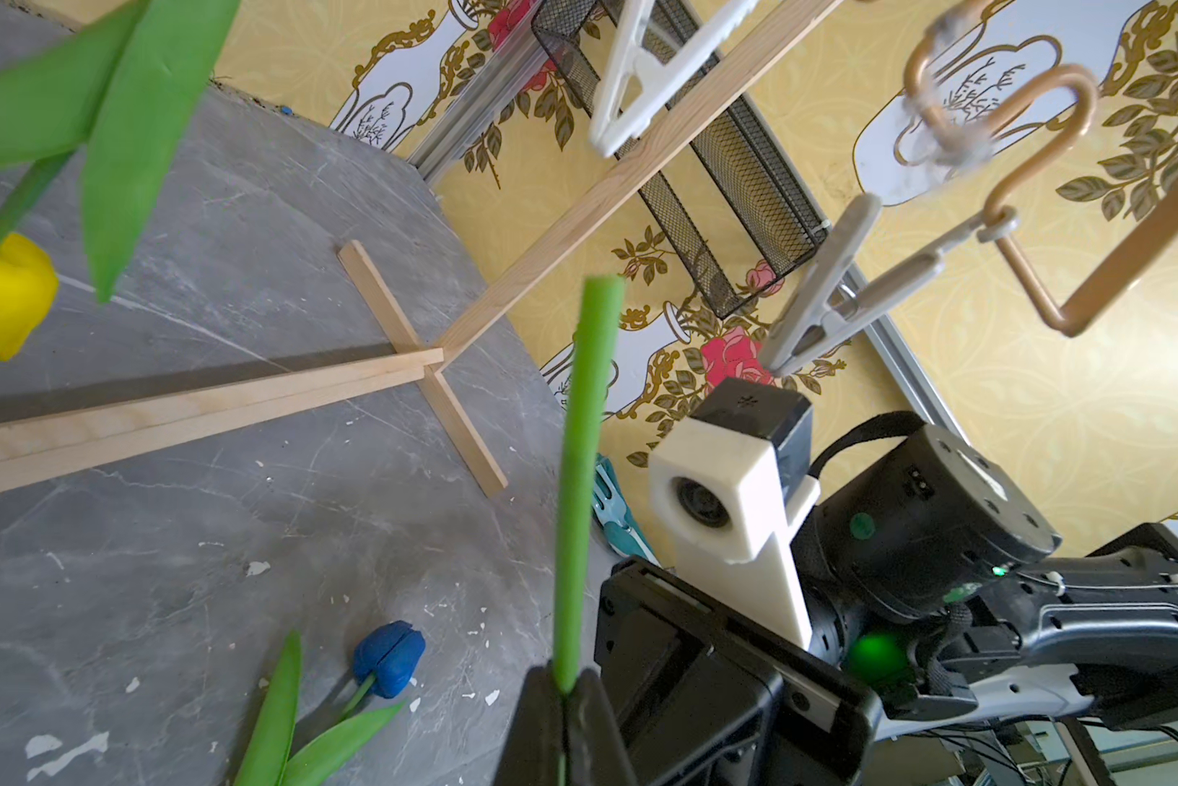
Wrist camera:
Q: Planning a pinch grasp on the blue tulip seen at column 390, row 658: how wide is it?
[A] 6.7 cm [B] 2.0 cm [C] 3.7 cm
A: [C]
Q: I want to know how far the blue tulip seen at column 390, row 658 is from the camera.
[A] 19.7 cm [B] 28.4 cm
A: [B]
